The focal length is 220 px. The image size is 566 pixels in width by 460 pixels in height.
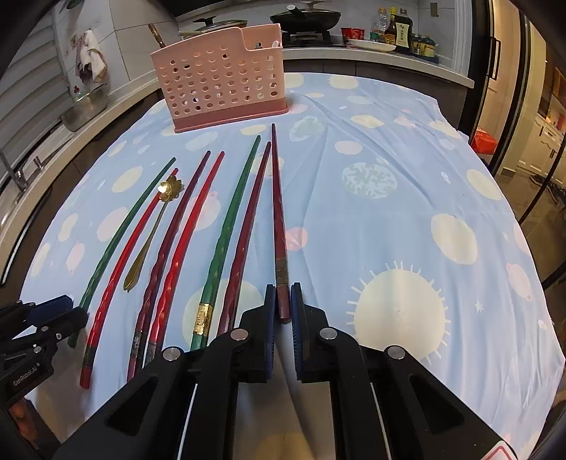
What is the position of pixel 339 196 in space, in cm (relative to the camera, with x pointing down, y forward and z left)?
(-3.3, 17.0, -4.4)

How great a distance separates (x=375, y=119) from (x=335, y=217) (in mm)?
204

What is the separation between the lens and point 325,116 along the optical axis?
266mm

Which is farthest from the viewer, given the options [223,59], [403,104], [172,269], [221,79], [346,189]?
[403,104]

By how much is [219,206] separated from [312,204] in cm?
7.6

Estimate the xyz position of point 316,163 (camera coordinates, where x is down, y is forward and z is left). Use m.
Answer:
(-0.070, 0.198, -0.030)

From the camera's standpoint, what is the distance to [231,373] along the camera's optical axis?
2.19 inches

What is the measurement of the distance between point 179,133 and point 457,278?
0.389 meters

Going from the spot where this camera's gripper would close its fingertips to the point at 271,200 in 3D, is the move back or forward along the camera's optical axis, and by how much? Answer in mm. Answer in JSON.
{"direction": "forward", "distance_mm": 45}

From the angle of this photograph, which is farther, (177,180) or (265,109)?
(265,109)

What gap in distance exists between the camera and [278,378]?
0.321ft

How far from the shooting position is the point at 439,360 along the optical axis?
89 millimetres

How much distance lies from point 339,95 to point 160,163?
0.316 m

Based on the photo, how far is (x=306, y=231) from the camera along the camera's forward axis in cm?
15.2

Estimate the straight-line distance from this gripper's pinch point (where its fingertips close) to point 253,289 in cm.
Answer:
2.1

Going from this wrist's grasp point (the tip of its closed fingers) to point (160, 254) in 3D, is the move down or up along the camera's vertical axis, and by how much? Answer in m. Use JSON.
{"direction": "up", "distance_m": 0.024}

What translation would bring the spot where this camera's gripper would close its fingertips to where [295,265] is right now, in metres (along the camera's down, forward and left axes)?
(-0.019, 0.008, -0.006)

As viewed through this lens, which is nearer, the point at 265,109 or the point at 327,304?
the point at 327,304

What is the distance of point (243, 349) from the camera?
68 millimetres

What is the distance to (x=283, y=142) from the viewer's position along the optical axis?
0.227 metres

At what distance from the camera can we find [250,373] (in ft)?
0.197

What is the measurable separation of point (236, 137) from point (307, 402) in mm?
271

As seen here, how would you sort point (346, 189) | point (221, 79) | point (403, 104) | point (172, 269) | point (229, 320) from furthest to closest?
point (403, 104) → point (221, 79) → point (346, 189) → point (172, 269) → point (229, 320)

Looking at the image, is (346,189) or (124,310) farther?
(346,189)

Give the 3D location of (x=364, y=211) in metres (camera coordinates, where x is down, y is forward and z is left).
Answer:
(-0.020, 0.158, -0.061)

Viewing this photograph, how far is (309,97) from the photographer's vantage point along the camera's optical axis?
321 millimetres

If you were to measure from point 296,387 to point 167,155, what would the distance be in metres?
0.290
